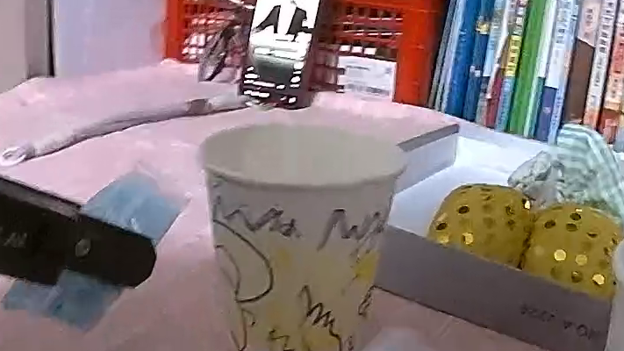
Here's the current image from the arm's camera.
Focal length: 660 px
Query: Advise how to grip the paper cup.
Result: Gently, without crushing its sides
Query: Teleop here, how wide is the scribbled paper cup at column 300, row 247 so I can set the jaws? No need to be exact. Reply in plain English.
Result: A gripper closing on the scribbled paper cup at column 300, row 247 needs an opening of about 0.06 m.
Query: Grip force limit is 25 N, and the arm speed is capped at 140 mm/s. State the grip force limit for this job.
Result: 25 N
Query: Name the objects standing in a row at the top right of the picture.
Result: Books
Query: Please compare the white box at column 480, row 287 and the scribbled paper cup at column 300, row 247 and say which is nearer to the camera. Reply in plain English.
Result: Checking the white box at column 480, row 287 against the scribbled paper cup at column 300, row 247, the one with less depth is the scribbled paper cup.
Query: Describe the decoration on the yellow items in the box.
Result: They are covered with shiny gold dots.
